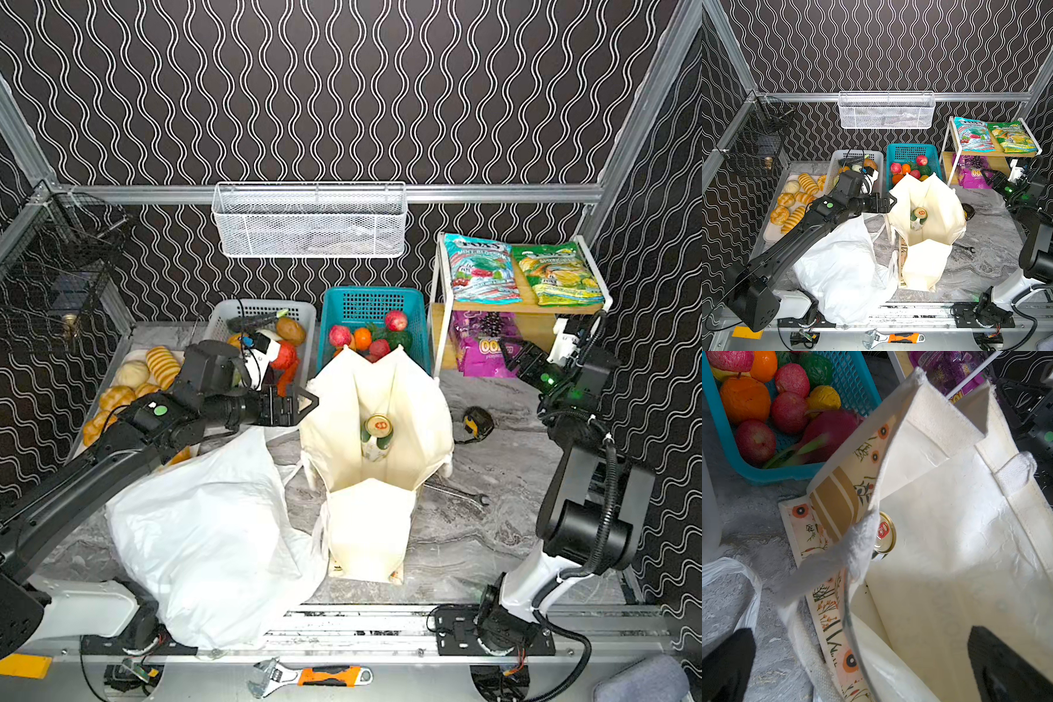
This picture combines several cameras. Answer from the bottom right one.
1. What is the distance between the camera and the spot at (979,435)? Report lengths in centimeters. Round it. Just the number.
16
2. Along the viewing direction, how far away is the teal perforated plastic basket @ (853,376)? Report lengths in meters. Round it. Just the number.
0.39
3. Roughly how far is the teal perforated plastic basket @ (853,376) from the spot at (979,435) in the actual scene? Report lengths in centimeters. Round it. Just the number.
33
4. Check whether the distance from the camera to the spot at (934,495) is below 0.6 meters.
yes
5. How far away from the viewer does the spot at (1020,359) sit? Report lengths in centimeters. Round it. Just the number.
53
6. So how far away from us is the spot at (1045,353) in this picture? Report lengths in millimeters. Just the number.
503
